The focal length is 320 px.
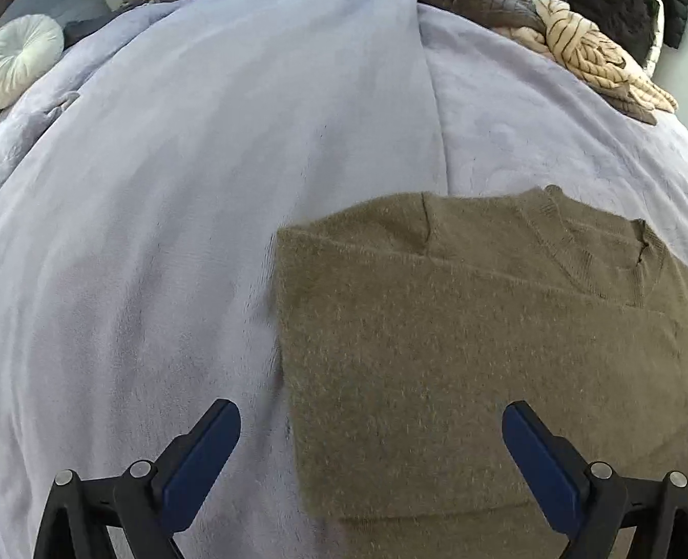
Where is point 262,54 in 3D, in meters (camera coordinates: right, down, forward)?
(-0.100, -0.264, 0.297)

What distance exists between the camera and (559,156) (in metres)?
0.246

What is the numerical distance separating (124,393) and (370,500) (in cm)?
15.6

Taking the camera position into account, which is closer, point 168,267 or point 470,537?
point 470,537

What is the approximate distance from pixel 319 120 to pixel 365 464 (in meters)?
0.254

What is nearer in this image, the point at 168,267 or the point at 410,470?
the point at 410,470

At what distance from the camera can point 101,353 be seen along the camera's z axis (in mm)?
162

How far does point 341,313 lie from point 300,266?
0.038m

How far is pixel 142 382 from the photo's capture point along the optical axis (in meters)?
0.157

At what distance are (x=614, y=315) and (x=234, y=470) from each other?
27.4cm

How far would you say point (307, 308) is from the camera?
0.176m

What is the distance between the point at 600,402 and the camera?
14.7 centimetres

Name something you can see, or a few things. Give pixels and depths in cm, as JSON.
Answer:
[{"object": "lilac bedspread", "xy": [163, 218], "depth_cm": 20.6}]

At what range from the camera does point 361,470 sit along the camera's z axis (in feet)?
0.458

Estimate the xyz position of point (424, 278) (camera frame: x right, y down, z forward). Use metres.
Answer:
(0.047, -0.001, 0.183)

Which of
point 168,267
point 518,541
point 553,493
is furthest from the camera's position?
point 168,267

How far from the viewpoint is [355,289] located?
18.0 centimetres

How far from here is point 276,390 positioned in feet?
0.524
